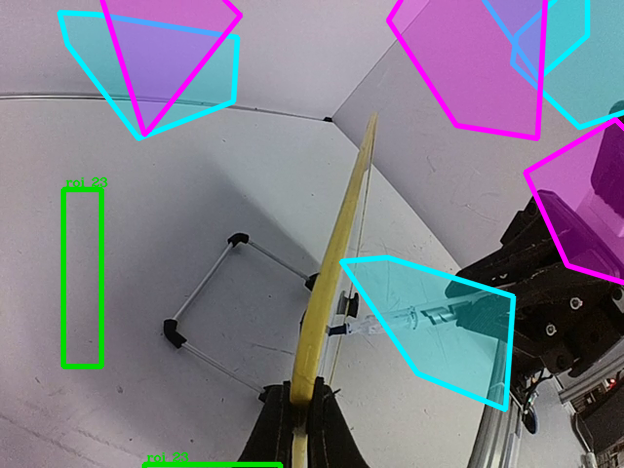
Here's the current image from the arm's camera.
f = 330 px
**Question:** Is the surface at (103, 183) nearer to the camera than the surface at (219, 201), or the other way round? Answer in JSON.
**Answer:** {"answer": "surface at (103, 183)"}

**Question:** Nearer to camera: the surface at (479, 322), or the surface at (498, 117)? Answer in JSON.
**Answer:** {"answer": "surface at (479, 322)"}

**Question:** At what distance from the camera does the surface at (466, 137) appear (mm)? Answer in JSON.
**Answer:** {"answer_mm": 743}

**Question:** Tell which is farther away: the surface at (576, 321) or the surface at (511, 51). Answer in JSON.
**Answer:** {"answer": "surface at (511, 51)"}

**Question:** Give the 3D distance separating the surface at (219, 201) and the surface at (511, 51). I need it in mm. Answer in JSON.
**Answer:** {"answer_mm": 763}

